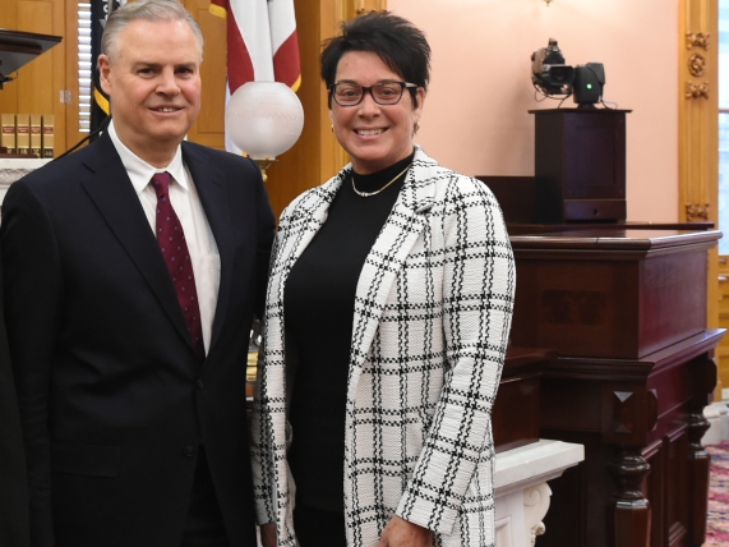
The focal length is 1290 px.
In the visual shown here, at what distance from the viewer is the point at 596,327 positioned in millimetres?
4162

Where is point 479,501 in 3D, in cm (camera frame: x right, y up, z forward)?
(19, -39, 229)

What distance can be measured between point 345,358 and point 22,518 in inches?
24.4

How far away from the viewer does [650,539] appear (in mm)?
4428

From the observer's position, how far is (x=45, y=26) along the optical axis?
6.94 meters

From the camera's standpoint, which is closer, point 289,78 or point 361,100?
point 361,100

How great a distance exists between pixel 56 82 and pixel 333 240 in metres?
4.95

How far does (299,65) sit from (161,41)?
15.7 feet

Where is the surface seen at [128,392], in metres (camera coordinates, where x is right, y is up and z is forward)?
(-0.41, -0.21, 2.22)

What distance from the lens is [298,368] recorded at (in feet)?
7.72

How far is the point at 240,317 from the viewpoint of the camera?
2.36 m

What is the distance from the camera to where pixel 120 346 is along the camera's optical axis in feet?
7.27

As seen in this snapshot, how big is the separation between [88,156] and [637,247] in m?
2.19

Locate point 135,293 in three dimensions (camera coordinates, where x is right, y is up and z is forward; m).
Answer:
(-0.40, -0.03, 2.22)

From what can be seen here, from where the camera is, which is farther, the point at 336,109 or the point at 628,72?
the point at 628,72

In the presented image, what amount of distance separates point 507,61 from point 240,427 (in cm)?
622

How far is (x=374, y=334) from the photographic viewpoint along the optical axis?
7.38 feet

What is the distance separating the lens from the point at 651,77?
8.99m

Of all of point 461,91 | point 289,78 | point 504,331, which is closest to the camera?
point 504,331

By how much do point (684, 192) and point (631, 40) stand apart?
111cm

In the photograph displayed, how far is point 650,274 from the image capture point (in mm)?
4212

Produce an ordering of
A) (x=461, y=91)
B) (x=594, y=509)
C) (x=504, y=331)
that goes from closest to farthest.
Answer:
(x=504, y=331) → (x=594, y=509) → (x=461, y=91)
